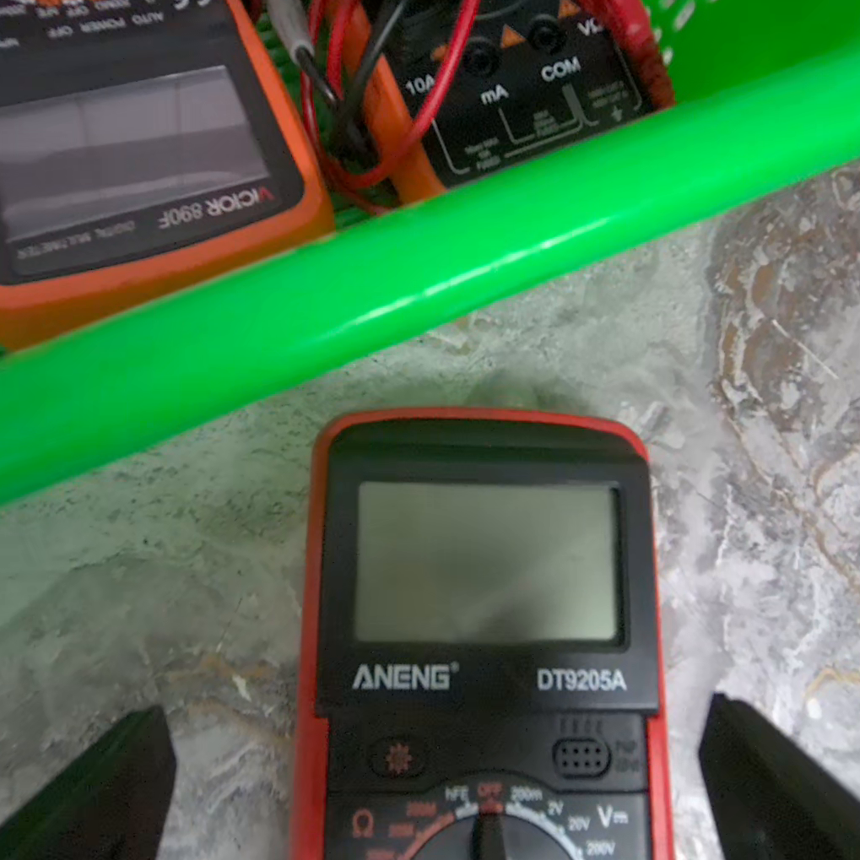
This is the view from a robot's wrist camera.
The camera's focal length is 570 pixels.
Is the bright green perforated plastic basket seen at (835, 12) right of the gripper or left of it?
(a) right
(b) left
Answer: a
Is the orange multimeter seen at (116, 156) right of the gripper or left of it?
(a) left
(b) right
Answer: a
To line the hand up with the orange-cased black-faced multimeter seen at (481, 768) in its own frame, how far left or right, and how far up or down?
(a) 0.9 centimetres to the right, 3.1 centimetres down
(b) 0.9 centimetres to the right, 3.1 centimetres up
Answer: a
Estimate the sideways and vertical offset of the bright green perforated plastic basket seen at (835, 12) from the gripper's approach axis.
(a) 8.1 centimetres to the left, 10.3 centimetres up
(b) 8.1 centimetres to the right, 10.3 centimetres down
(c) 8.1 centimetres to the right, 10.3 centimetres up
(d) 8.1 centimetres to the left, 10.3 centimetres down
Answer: c
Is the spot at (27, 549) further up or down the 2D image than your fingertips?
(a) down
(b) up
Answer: b
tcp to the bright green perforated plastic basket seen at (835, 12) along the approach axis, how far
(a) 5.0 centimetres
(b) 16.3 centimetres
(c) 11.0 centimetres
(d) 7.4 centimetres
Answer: d
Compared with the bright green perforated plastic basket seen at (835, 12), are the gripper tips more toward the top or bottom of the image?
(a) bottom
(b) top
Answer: a
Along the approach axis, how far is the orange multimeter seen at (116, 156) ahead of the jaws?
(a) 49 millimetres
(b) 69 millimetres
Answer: b
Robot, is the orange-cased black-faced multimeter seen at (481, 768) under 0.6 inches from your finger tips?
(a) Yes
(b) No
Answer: b
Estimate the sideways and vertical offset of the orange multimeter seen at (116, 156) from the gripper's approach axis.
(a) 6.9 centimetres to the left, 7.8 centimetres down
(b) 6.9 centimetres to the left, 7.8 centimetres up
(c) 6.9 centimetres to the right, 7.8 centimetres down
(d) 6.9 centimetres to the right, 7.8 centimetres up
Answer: b
